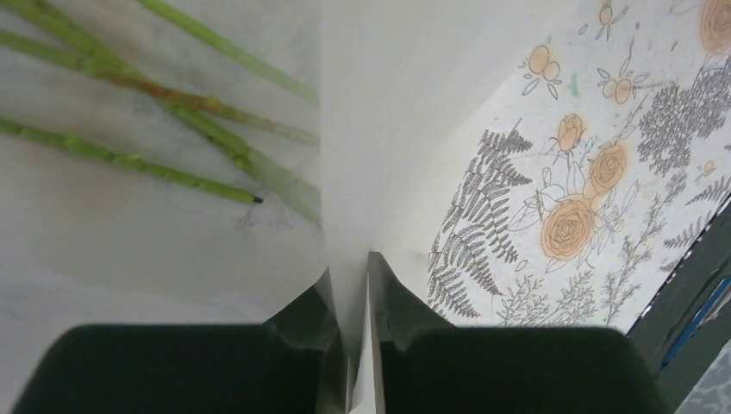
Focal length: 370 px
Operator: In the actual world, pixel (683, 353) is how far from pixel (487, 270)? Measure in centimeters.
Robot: Approximately 22.1 cm
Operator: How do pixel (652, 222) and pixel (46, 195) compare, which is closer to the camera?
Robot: Pixel (46, 195)
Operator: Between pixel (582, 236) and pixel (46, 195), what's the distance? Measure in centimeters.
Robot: Approximately 26.0 cm
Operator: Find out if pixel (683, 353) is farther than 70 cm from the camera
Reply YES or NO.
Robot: NO
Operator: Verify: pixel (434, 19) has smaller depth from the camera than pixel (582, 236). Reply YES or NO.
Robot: YES
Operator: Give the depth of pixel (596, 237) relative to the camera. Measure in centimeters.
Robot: Approximately 22.6 cm
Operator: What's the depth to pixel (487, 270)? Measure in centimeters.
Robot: Approximately 20.5 cm
